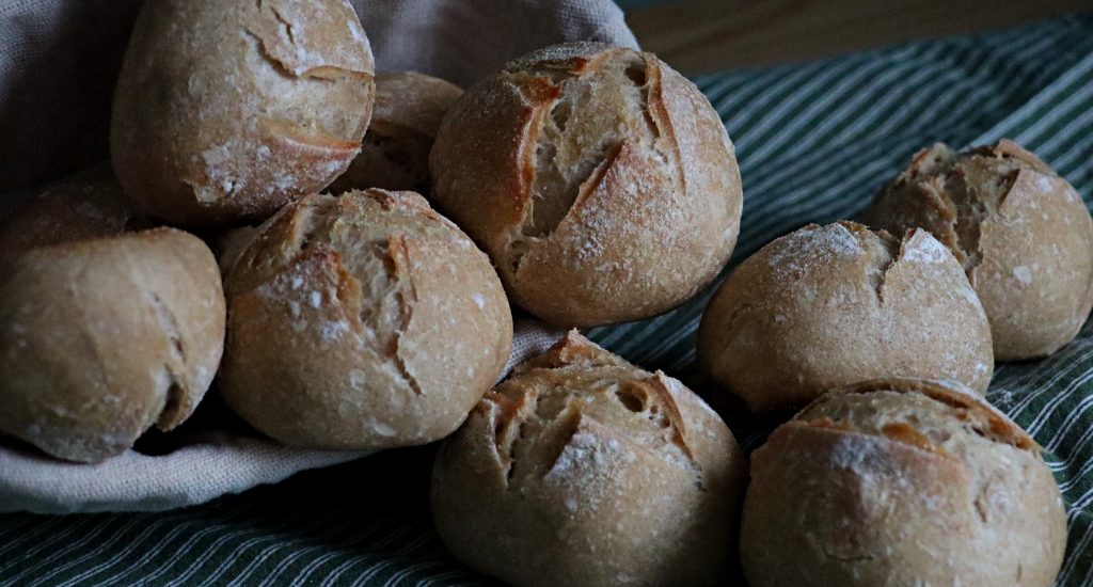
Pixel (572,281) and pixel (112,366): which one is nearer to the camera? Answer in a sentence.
Pixel (112,366) is closer.

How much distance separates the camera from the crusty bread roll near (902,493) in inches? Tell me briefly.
Roughly 18.4 in from the viewpoint.

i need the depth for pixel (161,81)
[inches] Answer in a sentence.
It's 19.6 in away.

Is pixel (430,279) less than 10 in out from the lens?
No

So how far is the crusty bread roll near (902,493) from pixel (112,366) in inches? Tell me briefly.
Roughly 8.4 in in a straight line.

